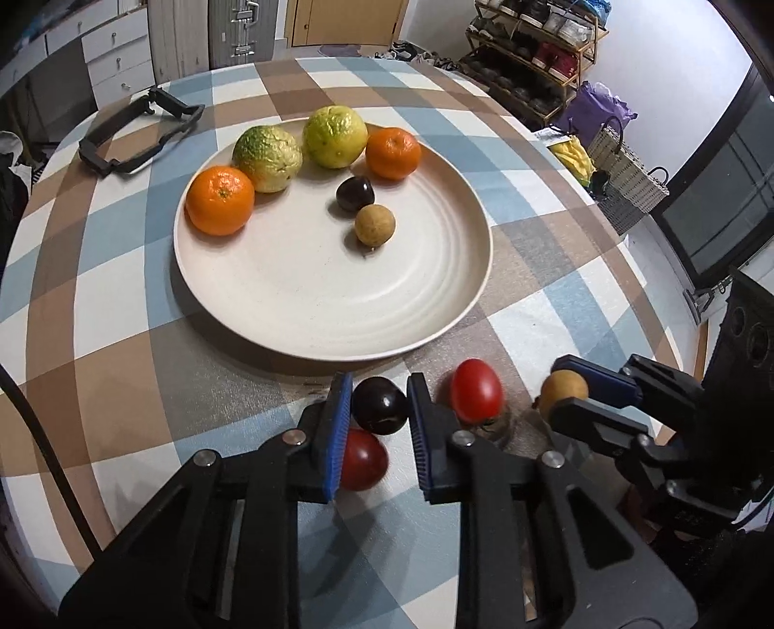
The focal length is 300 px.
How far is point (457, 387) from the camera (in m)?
0.140
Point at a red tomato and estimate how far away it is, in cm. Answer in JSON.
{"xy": [363, 459], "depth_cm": 10.6}
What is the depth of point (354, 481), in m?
0.103
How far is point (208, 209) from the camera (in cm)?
13.6
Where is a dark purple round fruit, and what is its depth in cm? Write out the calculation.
Pixel: (380, 405)
Edges: (359, 426), (398, 387)
Size in pixels = sqrt((398 - 359)^2 + (426 - 387)^2) = 55 px
Real size: about 2.2 cm
Distance = focal length * real size / size in pixels = 300 * 2.2 / 55 = 12.0 cm
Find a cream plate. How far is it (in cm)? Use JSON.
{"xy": [315, 300], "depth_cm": 15.9}
